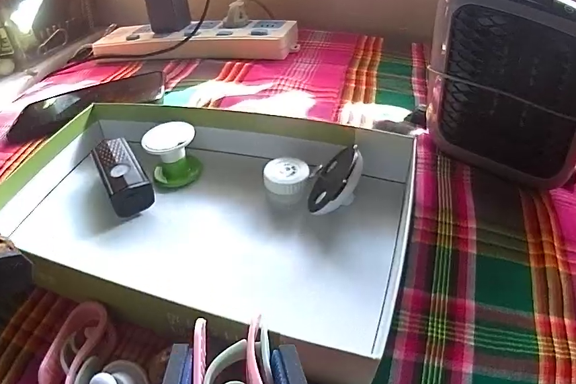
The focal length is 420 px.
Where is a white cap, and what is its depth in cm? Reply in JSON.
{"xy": [285, 177], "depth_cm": 23.0}
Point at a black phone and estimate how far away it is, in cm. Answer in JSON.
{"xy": [43, 116], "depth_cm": 36.1}
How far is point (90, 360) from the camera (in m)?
0.171
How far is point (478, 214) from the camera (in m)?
0.220
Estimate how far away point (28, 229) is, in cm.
25.8
